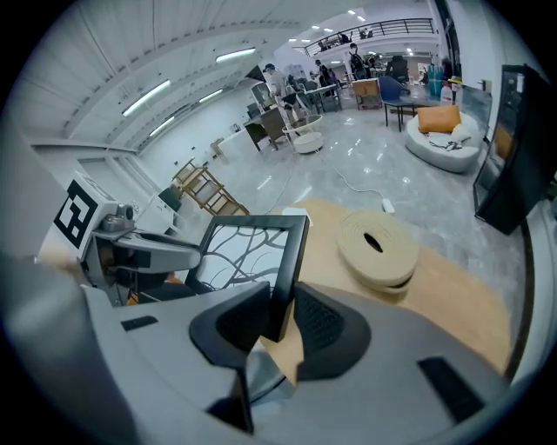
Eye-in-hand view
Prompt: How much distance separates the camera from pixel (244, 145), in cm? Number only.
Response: 327.4

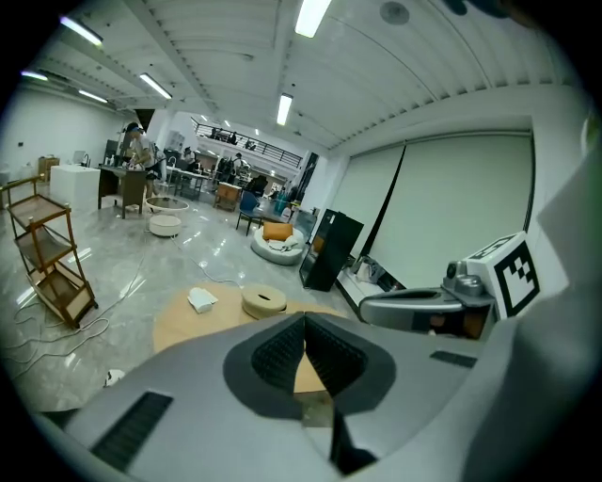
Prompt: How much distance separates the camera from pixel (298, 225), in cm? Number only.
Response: 348.0

